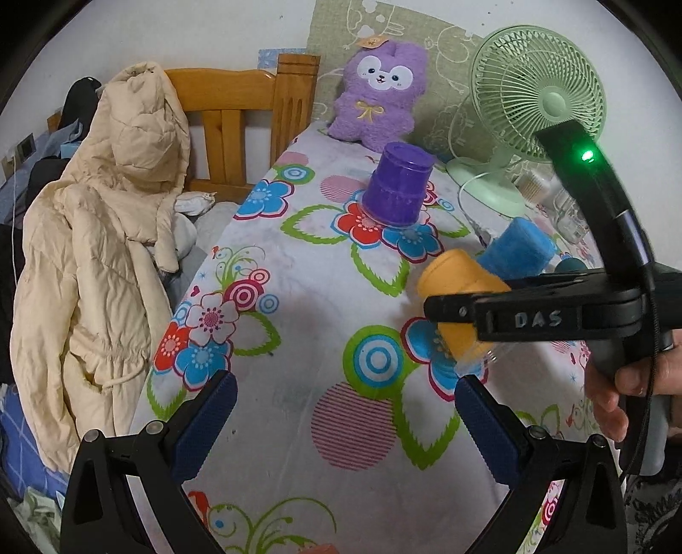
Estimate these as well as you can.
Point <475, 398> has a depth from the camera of 88 millimetres.
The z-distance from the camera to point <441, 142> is 446 millimetres.
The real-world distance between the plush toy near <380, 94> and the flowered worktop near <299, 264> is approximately 316 millimetres.
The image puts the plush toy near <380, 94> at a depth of 313 millimetres.
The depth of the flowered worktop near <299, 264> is 220 millimetres.
